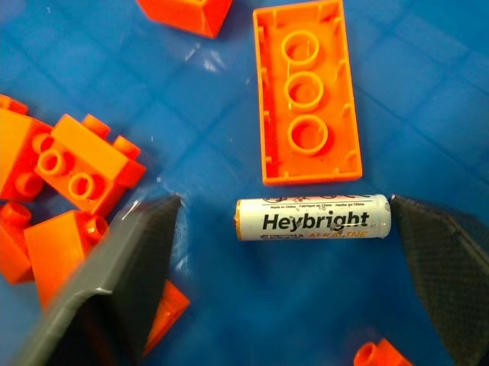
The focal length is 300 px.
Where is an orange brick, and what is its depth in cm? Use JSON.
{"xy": [16, 268], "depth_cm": 10.1}
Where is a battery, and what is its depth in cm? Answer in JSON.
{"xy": [322, 216], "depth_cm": 9.2}
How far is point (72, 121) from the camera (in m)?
0.11
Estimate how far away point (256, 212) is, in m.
0.09
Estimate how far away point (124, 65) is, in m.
0.13
